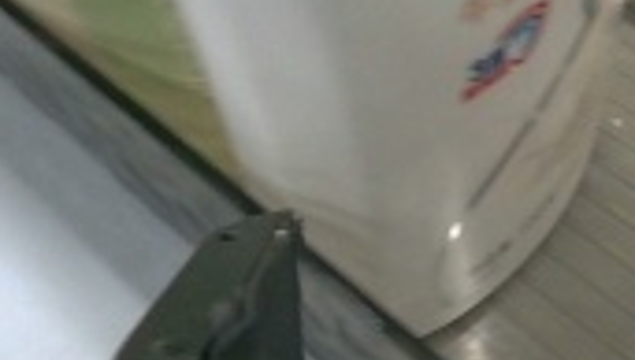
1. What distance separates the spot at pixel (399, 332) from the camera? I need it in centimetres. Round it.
around 12 centimetres
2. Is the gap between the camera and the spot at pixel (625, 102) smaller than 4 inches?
no
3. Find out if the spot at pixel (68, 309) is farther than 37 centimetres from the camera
no
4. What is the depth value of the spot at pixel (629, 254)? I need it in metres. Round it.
around 0.20 metres
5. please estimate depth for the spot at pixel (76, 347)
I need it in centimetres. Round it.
around 21 centimetres
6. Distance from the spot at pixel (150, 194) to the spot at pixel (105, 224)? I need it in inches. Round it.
around 1 inch
